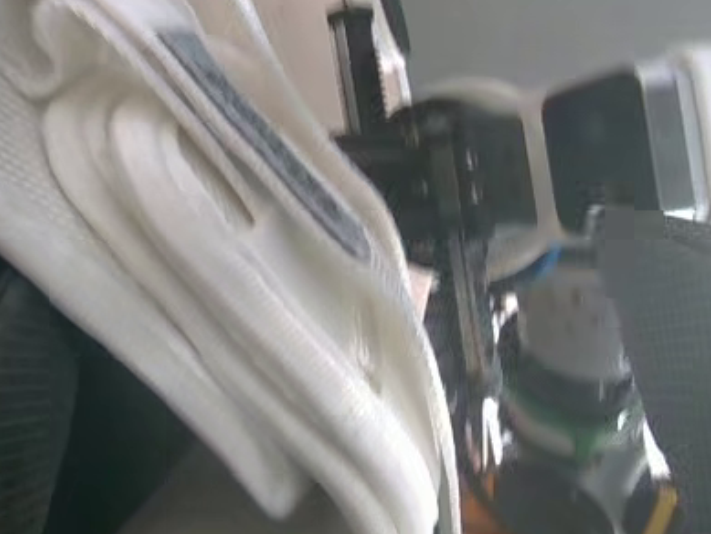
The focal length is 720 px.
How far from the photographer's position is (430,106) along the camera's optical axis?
0.222 metres

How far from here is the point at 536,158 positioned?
0.668 ft

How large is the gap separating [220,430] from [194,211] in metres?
0.023

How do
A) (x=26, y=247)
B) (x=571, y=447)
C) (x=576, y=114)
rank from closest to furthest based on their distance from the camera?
(x=26, y=247) → (x=576, y=114) → (x=571, y=447)

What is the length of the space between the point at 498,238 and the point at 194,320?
0.154 metres

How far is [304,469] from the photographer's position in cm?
7.9

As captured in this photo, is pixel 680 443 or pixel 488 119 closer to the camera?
pixel 680 443

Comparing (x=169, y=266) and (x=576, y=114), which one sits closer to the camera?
(x=169, y=266)

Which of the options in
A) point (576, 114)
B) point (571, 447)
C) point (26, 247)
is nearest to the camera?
point (26, 247)

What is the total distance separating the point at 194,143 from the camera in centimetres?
7.7

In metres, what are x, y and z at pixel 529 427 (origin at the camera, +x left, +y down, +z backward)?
(-0.082, 0.075, -0.355)

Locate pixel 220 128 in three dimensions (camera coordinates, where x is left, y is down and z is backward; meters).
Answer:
(0.015, -0.015, -0.077)

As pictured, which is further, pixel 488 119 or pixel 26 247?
pixel 488 119

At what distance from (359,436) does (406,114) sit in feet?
0.531

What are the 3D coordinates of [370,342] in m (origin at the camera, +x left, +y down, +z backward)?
(-0.002, 0.009, -0.087)

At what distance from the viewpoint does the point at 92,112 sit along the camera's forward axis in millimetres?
73

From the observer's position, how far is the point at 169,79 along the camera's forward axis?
7.5 cm

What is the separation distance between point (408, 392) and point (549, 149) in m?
0.129

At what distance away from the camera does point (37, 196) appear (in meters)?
0.069

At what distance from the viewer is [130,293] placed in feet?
0.237

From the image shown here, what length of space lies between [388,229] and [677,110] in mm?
104

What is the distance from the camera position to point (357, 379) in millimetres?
79
